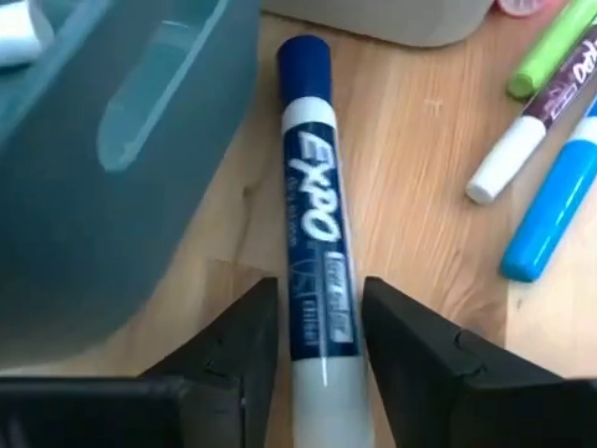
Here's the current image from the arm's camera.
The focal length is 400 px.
**Tell me how far it is between the teal tray seen at column 49, row 162 and the blue marker seen at column 310, row 237. I need it in centimeters.**
5.9

**between the teal tray seen at column 49, row 162 and pixel column 384, row 319 which is further from camera**
pixel column 384, row 319

**Work out how far pixel column 341, row 28 is from pixel column 439, row 67. I need it in centimeters.**
3.9

**The blue marker seen at column 310, row 237 — depth in centimeters?**
10.1

